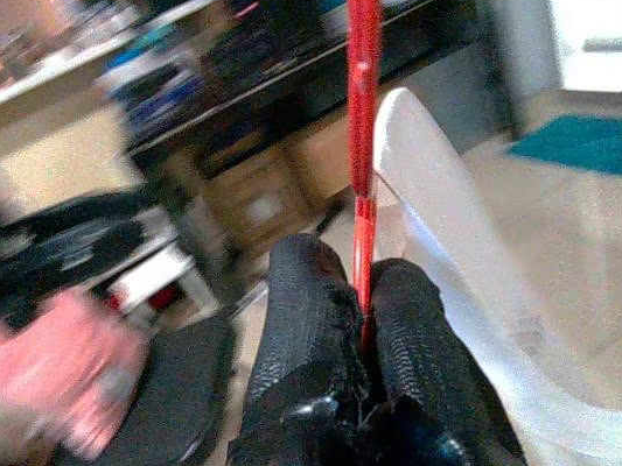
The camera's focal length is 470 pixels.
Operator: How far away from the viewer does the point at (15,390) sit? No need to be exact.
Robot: I'd estimate 83 centimeters.
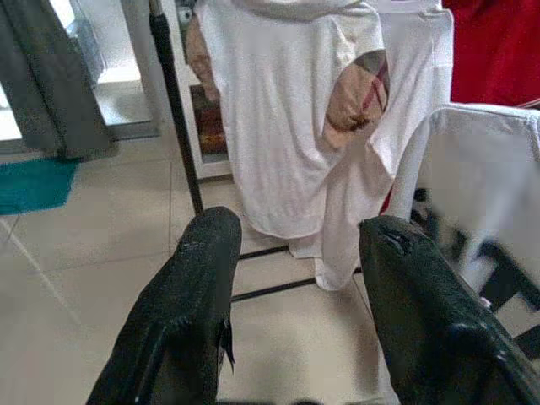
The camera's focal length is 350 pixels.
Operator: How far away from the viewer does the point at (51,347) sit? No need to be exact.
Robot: I'd estimate 86 centimeters.
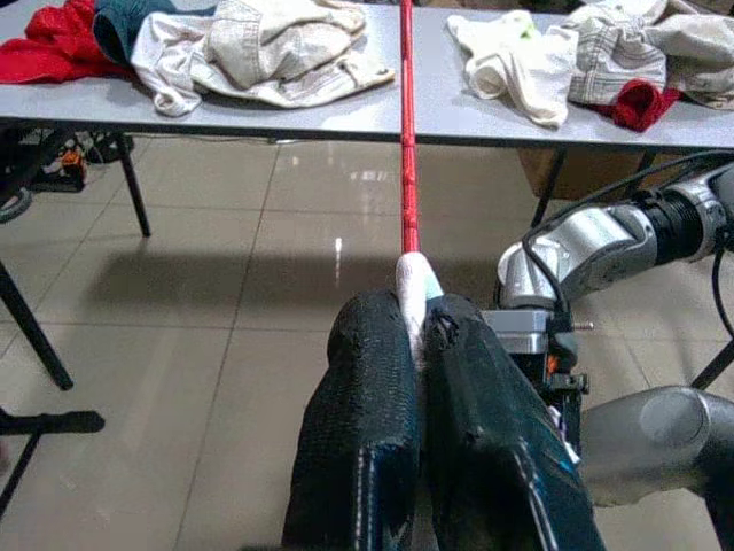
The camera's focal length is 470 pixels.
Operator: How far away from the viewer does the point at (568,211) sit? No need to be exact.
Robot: I'd estimate 37 centimeters.
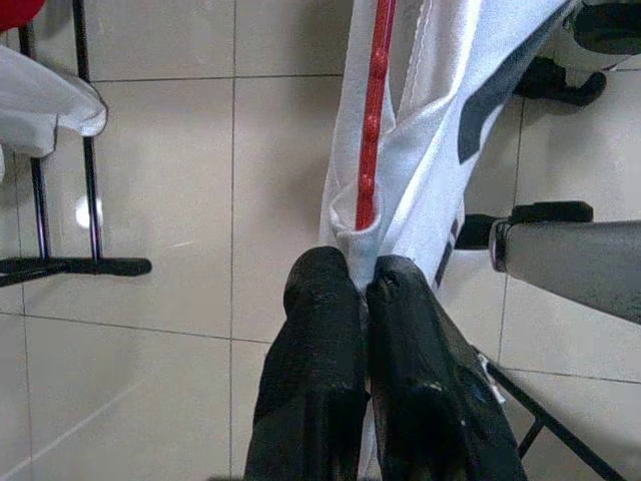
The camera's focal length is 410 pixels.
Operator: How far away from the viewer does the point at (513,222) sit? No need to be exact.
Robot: I'd estimate 47 centimeters.
